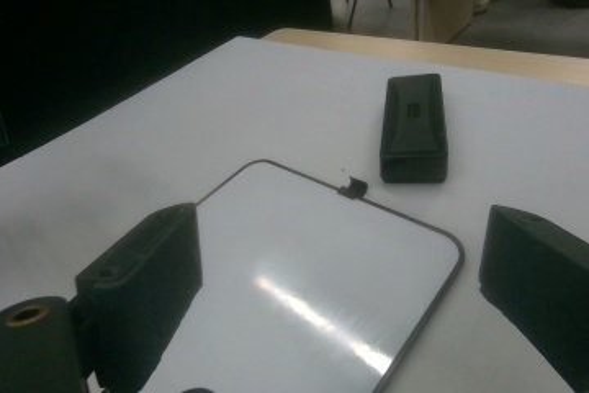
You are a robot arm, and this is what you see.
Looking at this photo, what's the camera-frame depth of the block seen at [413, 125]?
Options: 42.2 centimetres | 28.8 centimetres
28.8 centimetres
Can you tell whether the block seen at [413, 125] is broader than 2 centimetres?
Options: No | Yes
Yes
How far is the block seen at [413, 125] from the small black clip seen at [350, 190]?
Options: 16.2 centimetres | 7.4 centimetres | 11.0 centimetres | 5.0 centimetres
7.4 centimetres
